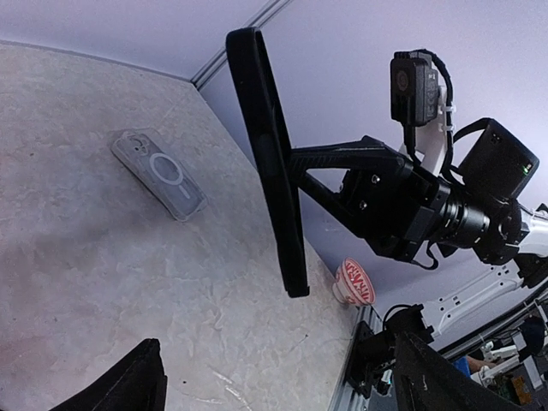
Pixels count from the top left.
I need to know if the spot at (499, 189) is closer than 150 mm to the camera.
No

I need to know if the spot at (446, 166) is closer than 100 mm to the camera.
No

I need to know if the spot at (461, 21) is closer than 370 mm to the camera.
No

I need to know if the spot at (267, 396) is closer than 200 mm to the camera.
No

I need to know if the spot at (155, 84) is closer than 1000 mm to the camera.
Yes

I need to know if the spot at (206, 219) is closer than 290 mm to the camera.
No

